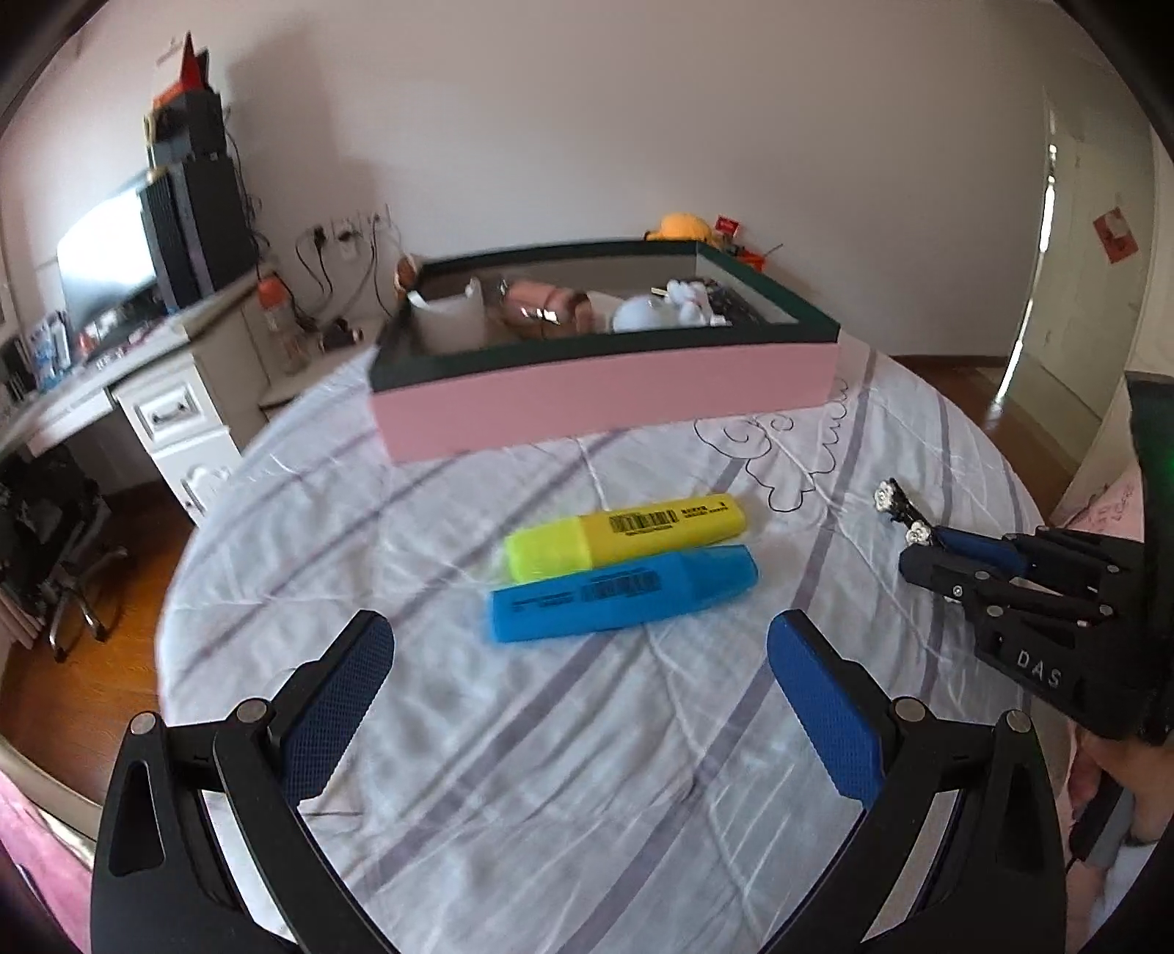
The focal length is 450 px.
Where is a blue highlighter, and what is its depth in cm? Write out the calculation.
Pixel: (682, 581)
Edges: (615, 564), (629, 626)
Size in the image = sqrt((629 - 615)^2 + (626 - 564)^2) = 64 px
Physical size: about 2.4 cm
Distance from the camera = focal length * physical size / size in the image = 450 * 2.4 / 64 = 16.9 cm
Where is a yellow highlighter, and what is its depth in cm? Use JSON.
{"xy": [601, 538], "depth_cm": 17.7}
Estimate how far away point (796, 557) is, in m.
0.18
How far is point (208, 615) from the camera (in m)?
0.16
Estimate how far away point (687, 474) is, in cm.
22.3
